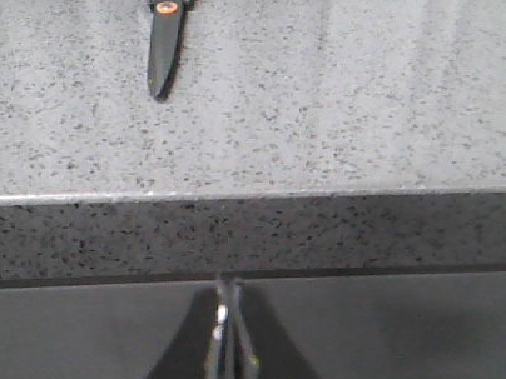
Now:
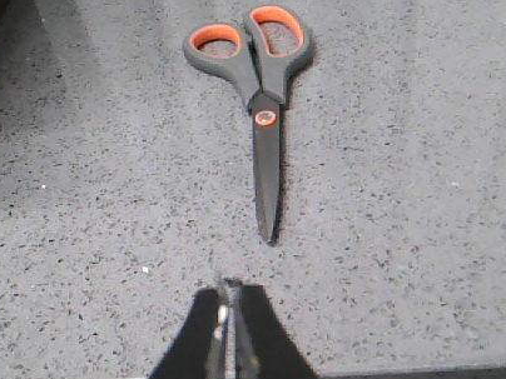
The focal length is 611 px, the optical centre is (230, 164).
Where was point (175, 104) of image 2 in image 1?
[76, 0]
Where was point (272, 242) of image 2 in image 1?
[161, 99]
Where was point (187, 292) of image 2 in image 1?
[64, 132]
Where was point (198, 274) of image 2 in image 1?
[78, 120]
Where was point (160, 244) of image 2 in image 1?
[42, 97]
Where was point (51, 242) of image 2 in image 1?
out of view
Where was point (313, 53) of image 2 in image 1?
out of view
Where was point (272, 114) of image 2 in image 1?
[174, 4]
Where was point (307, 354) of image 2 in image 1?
[184, 180]
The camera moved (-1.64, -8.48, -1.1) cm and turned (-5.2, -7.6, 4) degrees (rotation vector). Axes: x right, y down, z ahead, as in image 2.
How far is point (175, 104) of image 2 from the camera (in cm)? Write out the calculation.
Same point in image 1: (76, 0)
Lens distortion: small
Without the rotation = (76, 0) rotated by (5.2, 7.6, -4) degrees = (144, -48)
Shift in y = -48 - 104 = -152 px
Pixels from centre = -48 - 164 = -212 px
Depth = (focal length * move down - pixels from centre * move ahead) / shift = (611 * (-8.48) - (-212) * (-1.1)) / (-152) = (-5181.28 - 233.2) / (-152) = -5414.48 / (-152) = 35.6 cm
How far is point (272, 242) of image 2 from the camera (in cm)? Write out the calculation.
Same point in image 1: (161, 99)
Lens distortion: small
Without the rotation = (161, 99) rotated by (5.2, 7.6, -4) degrees = (236, 45)
Shift in y = 45 - 242 = -197 px
Pixels from centre = 45 - 164 = -119 px
Depth = (focal length * move down - pixels from centre * move ahead) / shift = (611 * (-8.48) - (-119) * (-1.1)) / (-197) = (-5181.28 - 130.9) / (-197) = -5312.18 / (-197) = 27.0 cm
